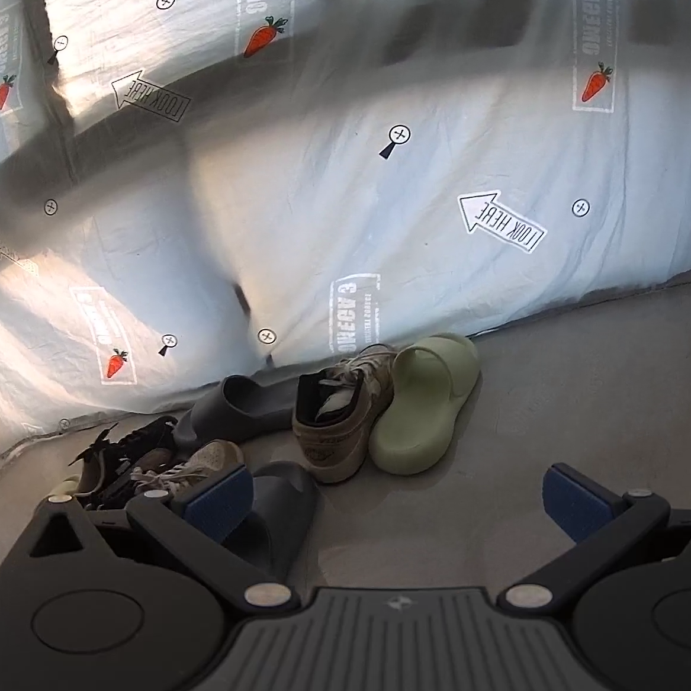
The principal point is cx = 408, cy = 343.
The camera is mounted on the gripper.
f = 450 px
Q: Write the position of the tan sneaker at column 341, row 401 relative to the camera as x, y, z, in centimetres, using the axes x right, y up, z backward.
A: [-7.2, -5.1, -55.6]
